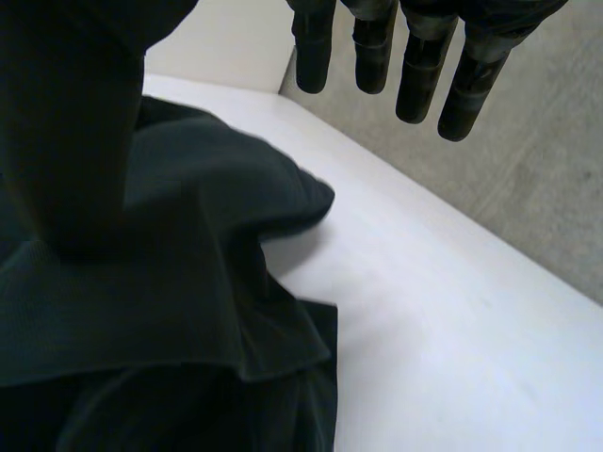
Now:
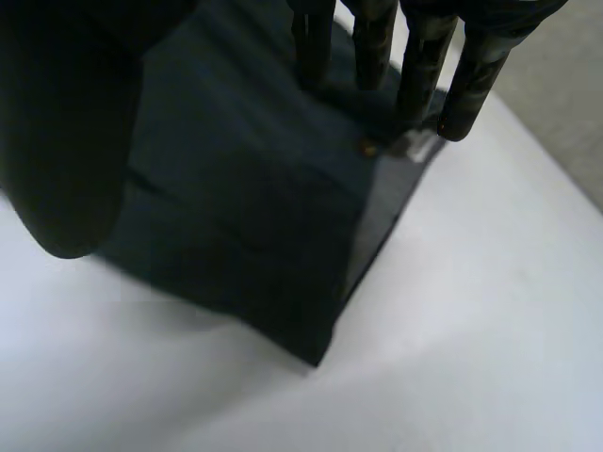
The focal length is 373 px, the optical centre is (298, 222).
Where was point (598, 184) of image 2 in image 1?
[531, 242]
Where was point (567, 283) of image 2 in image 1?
[562, 371]
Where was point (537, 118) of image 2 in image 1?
[458, 194]
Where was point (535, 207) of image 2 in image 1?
[497, 292]
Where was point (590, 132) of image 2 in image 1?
[506, 199]
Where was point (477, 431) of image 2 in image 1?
out of view
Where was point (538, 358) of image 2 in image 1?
out of view
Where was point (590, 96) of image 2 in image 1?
[494, 169]
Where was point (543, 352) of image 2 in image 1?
out of view
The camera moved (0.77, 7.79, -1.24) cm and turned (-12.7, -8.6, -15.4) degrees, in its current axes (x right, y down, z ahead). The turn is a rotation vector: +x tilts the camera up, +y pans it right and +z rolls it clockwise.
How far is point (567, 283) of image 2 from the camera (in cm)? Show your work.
Match in image 1: (562, 371)
Lens distortion: small
Without the rotation = (562, 371) rotated by (12.7, 8.6, 15.4) degrees = (585, 366)
Disparity in y = 366 - 283 = 83 px
Pixels from centre = 366 - 222 = 144 px
Depth = (focal length · move down - pixels from centre · move ahead) / disparity = (373 · 7.79 - 144 · (-1.24)) / 83 = (2905.67 - (-178.56)) / 83 = 3084.23 / 83 = 37.2 cm
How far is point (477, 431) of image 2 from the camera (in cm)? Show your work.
Match in image 1: out of view, so can't triangulate
Depth by eye ≈ 21.0 cm
